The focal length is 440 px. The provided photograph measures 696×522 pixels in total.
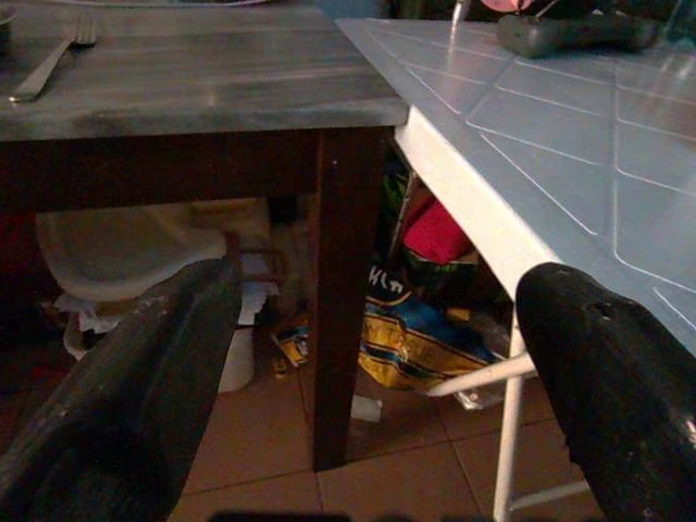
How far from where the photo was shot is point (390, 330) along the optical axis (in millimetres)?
908

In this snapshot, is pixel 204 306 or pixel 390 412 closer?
pixel 204 306

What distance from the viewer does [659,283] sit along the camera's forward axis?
0.193 metres

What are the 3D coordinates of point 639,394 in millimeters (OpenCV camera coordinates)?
(41, 19, 63)

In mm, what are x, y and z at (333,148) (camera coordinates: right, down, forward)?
(-15, -97, 383)

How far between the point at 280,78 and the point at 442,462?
0.765 metres

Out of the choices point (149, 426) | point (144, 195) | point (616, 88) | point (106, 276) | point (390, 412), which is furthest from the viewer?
point (390, 412)

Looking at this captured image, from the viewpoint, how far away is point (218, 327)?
8.8 cm

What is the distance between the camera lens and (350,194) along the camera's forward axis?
0.422m

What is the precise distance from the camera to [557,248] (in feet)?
0.695

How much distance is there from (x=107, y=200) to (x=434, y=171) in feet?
0.877

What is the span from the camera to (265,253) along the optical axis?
921 mm

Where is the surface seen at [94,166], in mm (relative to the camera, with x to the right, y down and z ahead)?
(-199, -73, 341)

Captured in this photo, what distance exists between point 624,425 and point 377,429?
35.02 inches

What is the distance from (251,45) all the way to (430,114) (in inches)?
9.26

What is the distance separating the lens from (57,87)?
32.7 centimetres

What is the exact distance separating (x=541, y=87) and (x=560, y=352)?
1.349 ft

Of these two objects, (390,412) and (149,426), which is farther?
(390,412)

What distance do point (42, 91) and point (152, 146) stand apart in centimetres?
8.1

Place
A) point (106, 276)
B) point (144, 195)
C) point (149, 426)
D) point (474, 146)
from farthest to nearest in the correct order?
point (106, 276) > point (144, 195) > point (474, 146) > point (149, 426)

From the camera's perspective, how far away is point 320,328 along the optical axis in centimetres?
55.3

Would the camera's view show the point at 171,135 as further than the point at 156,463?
Yes

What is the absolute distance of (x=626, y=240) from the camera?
21.7 centimetres
